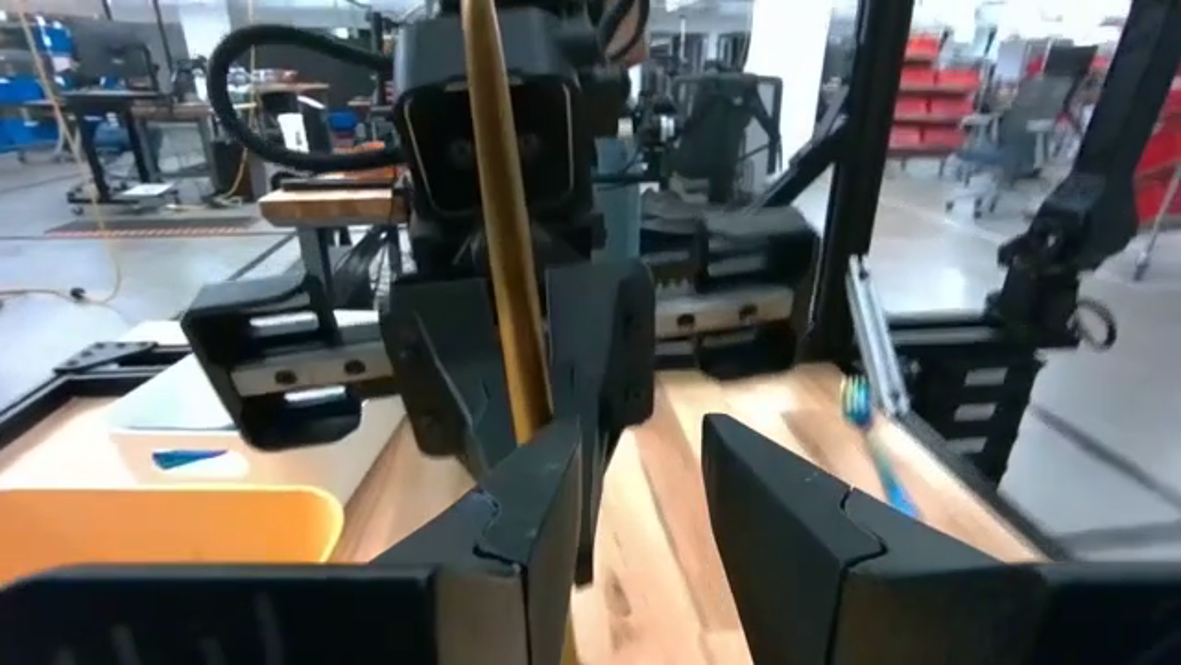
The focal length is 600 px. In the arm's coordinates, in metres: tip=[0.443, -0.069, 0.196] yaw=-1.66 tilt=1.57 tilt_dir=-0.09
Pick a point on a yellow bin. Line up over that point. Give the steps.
Yellow bin: pixel (144, 525)
Spot straight below the gripper: below the picture
Error right in the picture ≈ -0.240 m
Error up in the picture ≈ 0.152 m
Picture right, in the arm's axes = (cos(yaw), sin(yaw)) = (cos(-1.66), sin(-1.66)) = (-0.089, -0.996)
Picture up, in the arm's axes = (-sin(yaw), cos(yaw)) = (0.996, -0.089)
Move = error right × picture right + error up × picture up = -0.240 × (-0.089, -0.996) + 0.152 × (0.996, -0.089) = (0.173, 0.226) m
Goal = tip + move = (0.443, -0.069) + (0.173, 0.226) = (0.616, 0.157) m
Distance to move = √(0.173² + 0.226²) = 0.285 m
Lined up before the move (within 0.02 m)? 0.285 ≥ 0.02, so no
